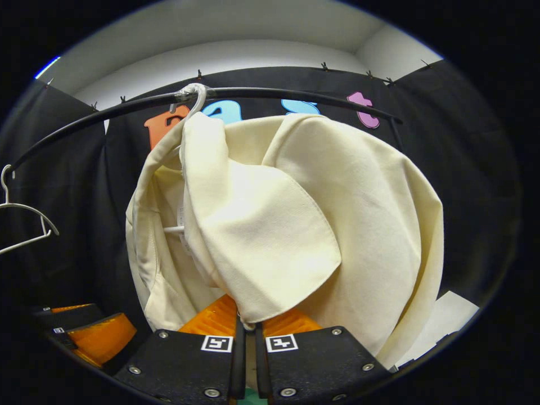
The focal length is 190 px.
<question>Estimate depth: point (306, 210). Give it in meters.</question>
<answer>0.125 m.</answer>
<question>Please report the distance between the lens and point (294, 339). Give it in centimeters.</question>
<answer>6.0 cm.</answer>
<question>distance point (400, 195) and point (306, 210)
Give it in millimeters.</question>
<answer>69 mm.</answer>
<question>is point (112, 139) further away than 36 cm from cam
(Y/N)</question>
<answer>Y.</answer>
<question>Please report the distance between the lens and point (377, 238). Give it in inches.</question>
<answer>3.8 in.</answer>
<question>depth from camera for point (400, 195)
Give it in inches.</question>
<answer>3.8 in.</answer>
